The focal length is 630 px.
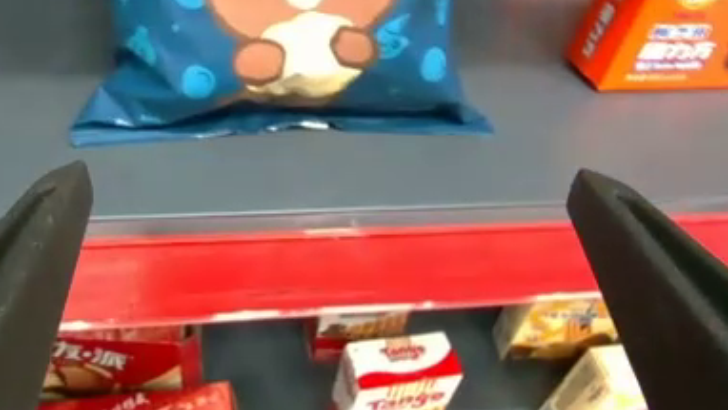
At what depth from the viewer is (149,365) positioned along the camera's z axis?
588 millimetres

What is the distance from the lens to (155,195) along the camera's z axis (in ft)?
0.907

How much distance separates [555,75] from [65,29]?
30.8 centimetres

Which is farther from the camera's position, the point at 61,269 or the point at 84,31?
the point at 84,31

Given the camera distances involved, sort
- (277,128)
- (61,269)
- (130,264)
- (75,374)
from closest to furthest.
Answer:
(61,269)
(130,264)
(277,128)
(75,374)

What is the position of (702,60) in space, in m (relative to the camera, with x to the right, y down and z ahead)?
(0.208, -0.090, 0.411)

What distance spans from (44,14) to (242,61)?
0.170 metres

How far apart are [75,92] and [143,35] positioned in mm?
68

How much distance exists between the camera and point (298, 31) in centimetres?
29.1

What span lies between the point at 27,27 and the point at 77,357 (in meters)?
0.338

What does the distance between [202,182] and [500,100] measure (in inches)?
7.51

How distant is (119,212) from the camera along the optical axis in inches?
10.42

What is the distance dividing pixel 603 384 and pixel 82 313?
1.667ft

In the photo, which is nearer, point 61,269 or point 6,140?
point 61,269

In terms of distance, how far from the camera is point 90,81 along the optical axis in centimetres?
32.8

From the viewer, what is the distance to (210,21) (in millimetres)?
278

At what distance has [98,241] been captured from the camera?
25.5 centimetres

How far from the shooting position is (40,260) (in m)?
0.091

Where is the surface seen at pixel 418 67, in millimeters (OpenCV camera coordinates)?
(27, -71, 325)

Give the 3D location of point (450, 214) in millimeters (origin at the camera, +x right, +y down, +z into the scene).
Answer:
(40, 4, 303)

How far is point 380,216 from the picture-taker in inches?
11.57

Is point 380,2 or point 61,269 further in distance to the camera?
point 380,2

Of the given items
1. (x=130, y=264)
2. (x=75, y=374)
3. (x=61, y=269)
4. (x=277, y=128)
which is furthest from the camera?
(x=75, y=374)
